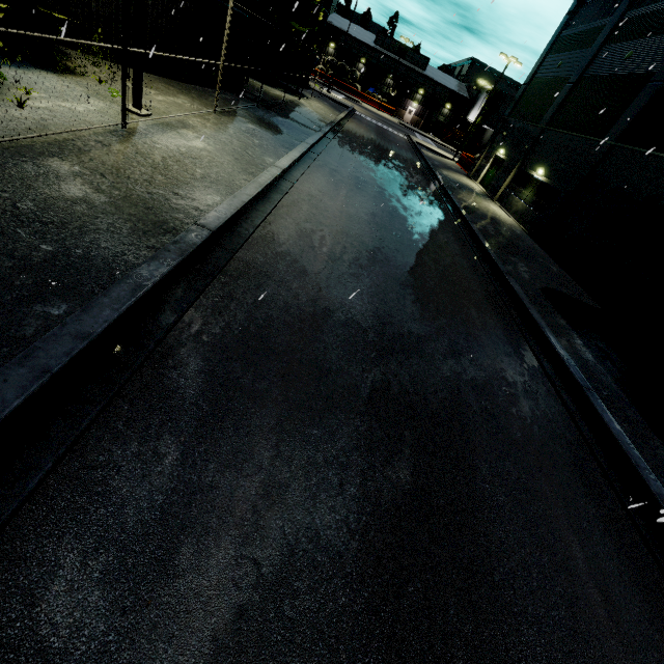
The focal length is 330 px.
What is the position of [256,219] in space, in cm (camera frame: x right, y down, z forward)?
(-155, -232, 685)

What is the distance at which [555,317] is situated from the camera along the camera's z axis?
10312mm

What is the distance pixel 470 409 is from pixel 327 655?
3.60m

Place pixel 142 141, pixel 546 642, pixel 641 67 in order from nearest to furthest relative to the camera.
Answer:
pixel 546 642 → pixel 142 141 → pixel 641 67

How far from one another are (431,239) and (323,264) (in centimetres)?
586

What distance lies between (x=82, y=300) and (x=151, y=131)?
6370 millimetres

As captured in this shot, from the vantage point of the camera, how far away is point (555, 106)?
21406mm

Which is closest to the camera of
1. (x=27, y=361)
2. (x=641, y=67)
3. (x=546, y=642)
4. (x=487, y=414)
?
(x=27, y=361)

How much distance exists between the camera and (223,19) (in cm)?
1372

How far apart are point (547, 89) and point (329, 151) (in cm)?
1982

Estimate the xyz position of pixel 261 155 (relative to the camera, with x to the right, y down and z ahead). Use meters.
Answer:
(-2.36, -5.97, 11.20)

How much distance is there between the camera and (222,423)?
3279 millimetres

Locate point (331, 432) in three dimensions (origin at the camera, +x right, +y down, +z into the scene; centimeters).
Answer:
(-1, 112, 371)

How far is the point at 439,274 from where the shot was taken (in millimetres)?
8844

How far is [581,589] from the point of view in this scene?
3457 mm

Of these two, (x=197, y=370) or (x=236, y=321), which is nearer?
(x=197, y=370)

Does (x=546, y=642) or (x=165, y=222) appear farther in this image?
(x=165, y=222)

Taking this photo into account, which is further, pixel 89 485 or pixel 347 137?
pixel 347 137

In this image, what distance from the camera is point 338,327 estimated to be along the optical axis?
526 centimetres

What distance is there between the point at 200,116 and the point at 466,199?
16.9 metres

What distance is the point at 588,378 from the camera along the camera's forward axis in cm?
809

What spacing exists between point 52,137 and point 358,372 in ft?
22.7

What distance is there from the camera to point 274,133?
45.2 feet
